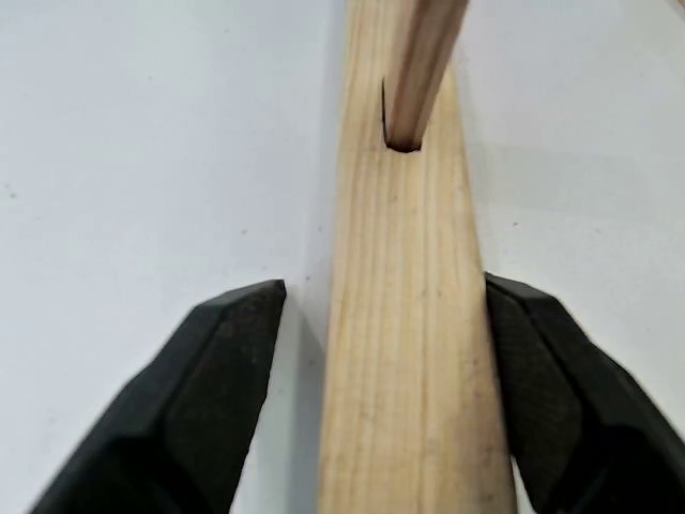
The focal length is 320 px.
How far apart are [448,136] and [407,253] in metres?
0.042

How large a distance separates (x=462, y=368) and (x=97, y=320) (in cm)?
10.6

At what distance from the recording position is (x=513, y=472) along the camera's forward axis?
2.65 inches

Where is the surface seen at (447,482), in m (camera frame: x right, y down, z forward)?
(0.018, 0.042, 0.066)

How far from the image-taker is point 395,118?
0.278ft

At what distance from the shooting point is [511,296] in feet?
0.241

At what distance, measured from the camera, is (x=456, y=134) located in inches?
3.90

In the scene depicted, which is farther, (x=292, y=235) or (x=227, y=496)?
(x=292, y=235)

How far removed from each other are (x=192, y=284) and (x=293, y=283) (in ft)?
0.105

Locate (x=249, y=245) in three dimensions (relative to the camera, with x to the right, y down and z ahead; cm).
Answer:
(-3.7, -0.9, 10.8)

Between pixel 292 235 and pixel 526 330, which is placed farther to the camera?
pixel 292 235

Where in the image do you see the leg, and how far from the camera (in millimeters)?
(408, 322), 77 millimeters

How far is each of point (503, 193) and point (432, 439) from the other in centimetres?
9.2

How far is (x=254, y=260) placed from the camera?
10.6 cm

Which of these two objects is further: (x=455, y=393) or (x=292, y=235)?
(x=292, y=235)

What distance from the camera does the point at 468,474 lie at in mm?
66

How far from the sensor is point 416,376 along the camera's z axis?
7.3cm

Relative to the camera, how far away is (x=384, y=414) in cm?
7.0
